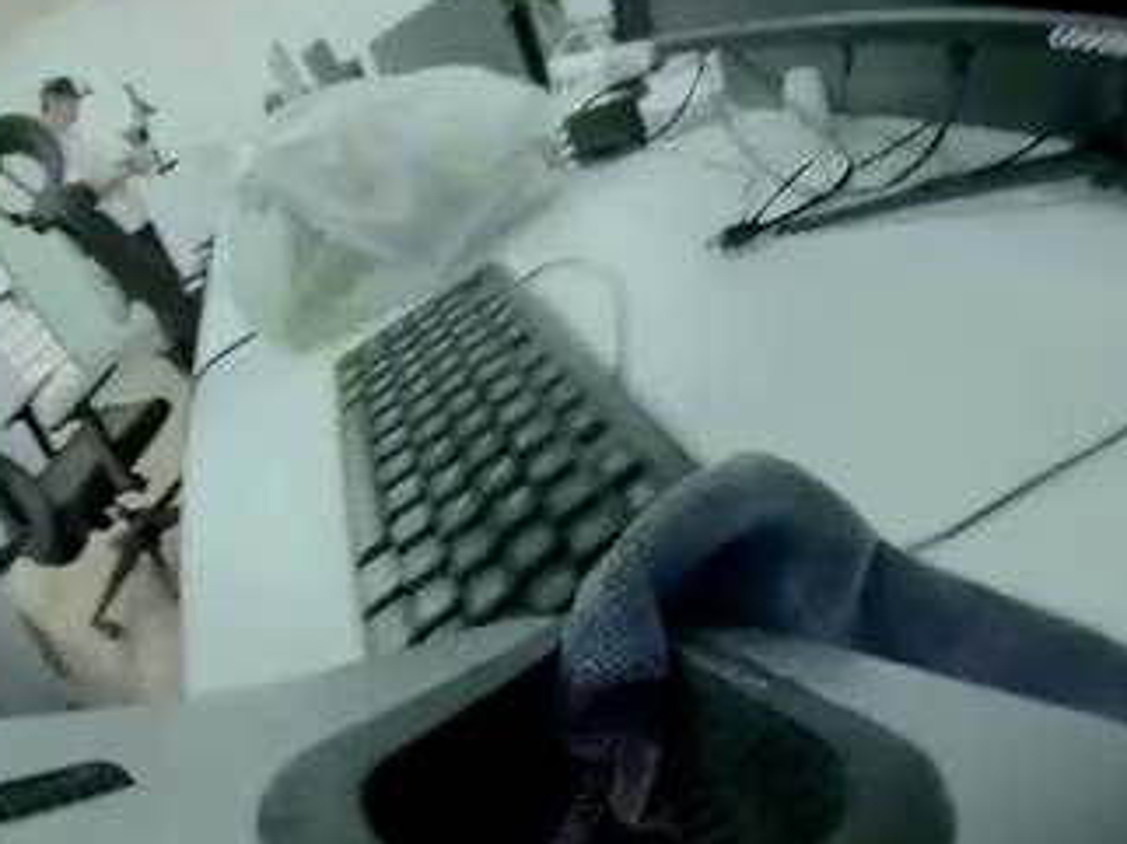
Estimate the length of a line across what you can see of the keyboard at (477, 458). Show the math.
Actual size ~ 14.0 cm
Edges: (357, 579), (584, 351)
Size in pixels = sqrt((584 - 357)**2 + (579 - 351)**2) = 322 px
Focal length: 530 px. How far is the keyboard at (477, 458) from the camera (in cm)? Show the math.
Depth = focal length * actual size / size in pixels = 530 * 14.0 / 322 = 23.0 cm
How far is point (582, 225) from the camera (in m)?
0.417
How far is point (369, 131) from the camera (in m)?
0.381
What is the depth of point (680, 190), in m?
0.417
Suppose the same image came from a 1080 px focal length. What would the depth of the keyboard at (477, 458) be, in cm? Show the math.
Depth = focal length * actual size / size in pixels = 1080 * 14.0 / 322 = 47.0 cm
